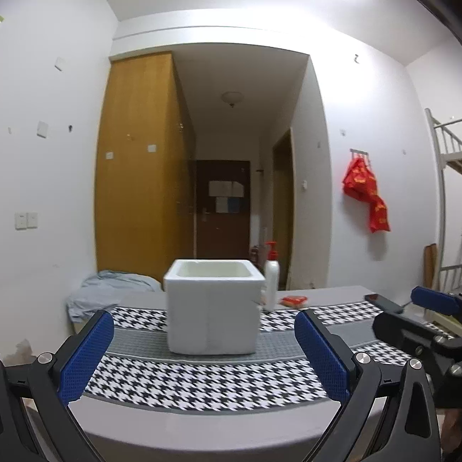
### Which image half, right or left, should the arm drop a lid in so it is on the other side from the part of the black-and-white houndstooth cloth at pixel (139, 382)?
right

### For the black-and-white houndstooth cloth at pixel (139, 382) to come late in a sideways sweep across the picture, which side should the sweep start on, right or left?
right

